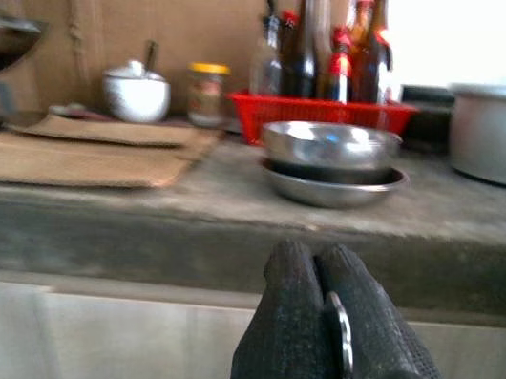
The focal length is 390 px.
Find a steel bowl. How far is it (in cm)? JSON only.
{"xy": [312, 193], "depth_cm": 36.4}
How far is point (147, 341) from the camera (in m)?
0.395
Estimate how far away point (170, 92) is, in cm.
83.0
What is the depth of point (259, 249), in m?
0.348
